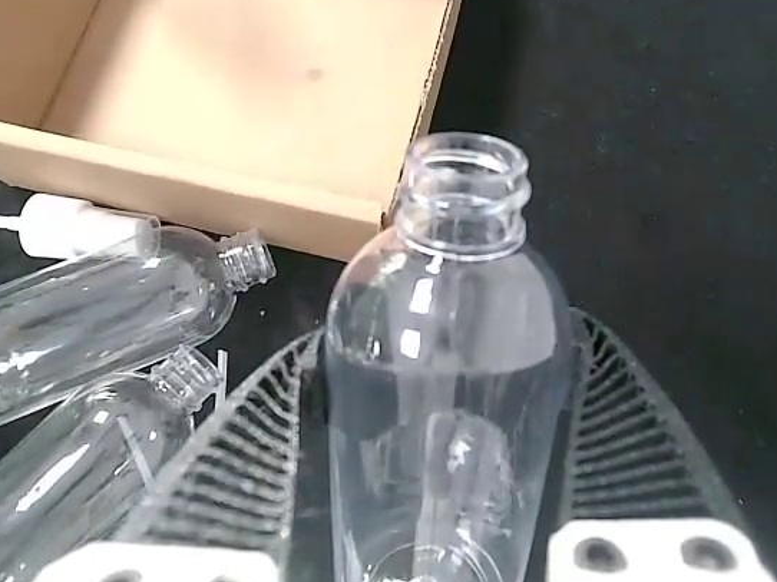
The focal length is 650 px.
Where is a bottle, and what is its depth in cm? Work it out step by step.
Location: (83, 320)
Edges: (100, 258), (143, 365)
Span in the image = sqrt((143 - 100)^2 + (365 - 258)^2) = 115 px
True span ≈ 4.1 cm
Depth = focal length * true span / span in the image = 650 * 4.1 / 115 = 23.2 cm
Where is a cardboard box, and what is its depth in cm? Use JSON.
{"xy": [258, 93], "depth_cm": 26.8}
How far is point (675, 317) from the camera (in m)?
0.23
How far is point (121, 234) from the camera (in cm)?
23.2
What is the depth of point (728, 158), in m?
0.26
